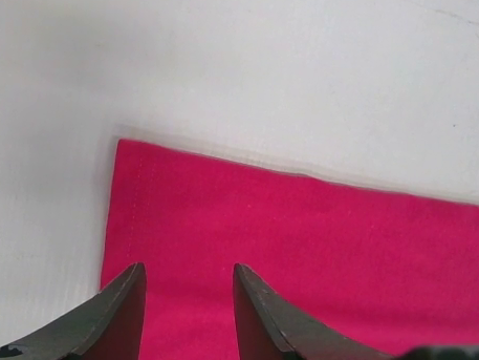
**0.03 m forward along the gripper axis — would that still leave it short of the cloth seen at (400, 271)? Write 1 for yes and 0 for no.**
1

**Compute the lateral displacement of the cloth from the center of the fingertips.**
right 0.128 m

